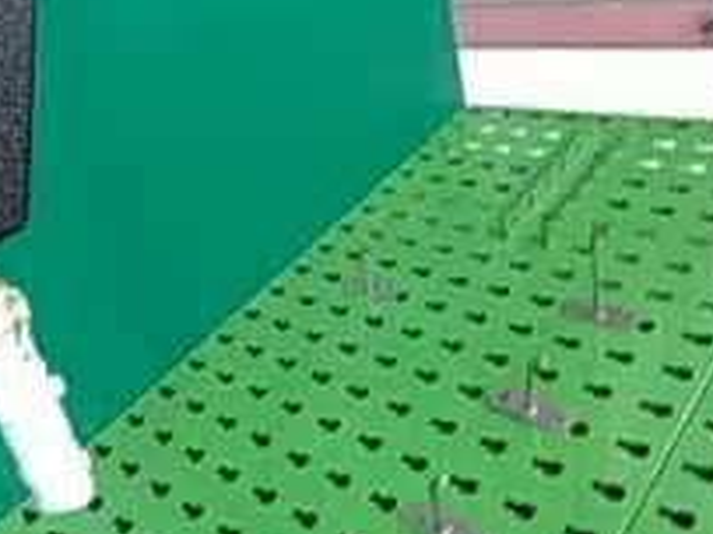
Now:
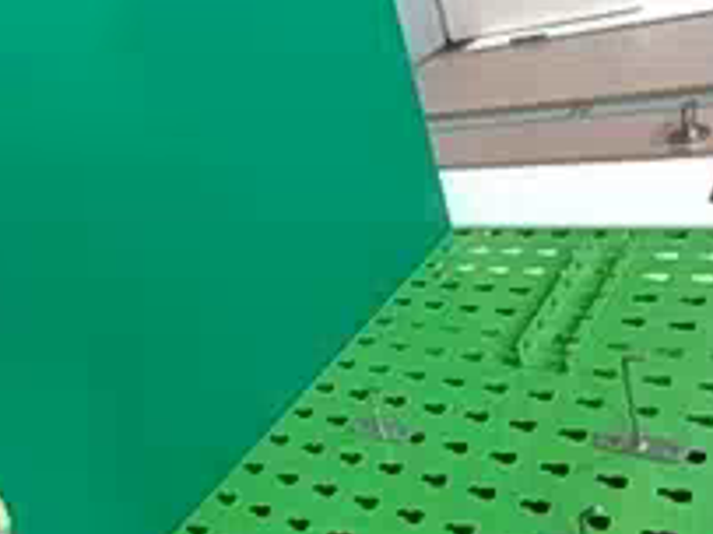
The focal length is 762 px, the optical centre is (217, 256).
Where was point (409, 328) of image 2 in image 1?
[409, 199]
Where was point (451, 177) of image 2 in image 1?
[469, 56]
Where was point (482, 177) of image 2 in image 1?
[500, 58]
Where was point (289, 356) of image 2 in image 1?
[293, 217]
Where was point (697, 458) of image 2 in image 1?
[646, 327]
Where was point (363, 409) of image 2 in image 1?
[356, 269]
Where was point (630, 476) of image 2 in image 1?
[584, 339]
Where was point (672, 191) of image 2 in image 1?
[692, 83]
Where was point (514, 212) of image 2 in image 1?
[529, 95]
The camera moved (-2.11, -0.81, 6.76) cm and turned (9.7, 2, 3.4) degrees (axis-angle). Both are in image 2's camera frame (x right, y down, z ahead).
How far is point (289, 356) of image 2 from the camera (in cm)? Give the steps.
Same point in image 1: (293, 217)
Lens distortion: small
Corrected for the turn = (293, 217) rotated by (-9.7, -2, -3.4) degrees = (268, 343)
Parallax in x = 268 - 289 = -21 px
Pixels from centre = 268 - 217 = 51 px
Depth = (focal length * move right - pixels from centre * move ahead) / parallax = (762 * (-2.11) - 51 * 6.76) / (-21) = (-1607.82 - 344.76) / (-21) = -1952.58 / (-21) = 93.0 cm
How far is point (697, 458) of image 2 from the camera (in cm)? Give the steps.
Same point in image 1: (646, 327)
Lens distortion: small
Corrected for the turn = (646, 327) rotated by (-9.7, -2, -3.4) degrees = (630, 432)
Parallax in x = 630 - 697 = -67 px
Pixels from centre = 630 - 217 = 413 px
Depth = (focal length * move right - pixels from centre * move ahead) / parallax = (762 * (-2.11) - 413 * 6.76) / (-67) = (-1607.82 - 2791.88) / (-67) = -4399.7 / (-67) = 65.7 cm
